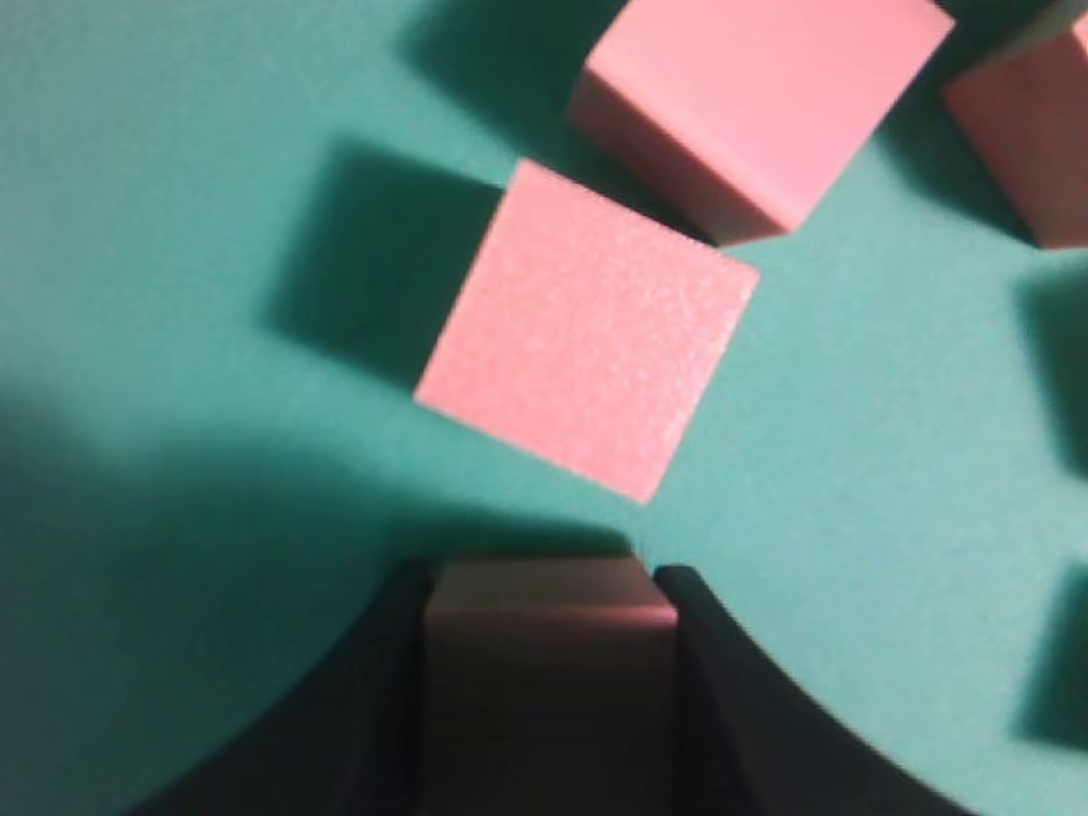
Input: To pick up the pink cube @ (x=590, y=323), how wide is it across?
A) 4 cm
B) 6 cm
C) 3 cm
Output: C)
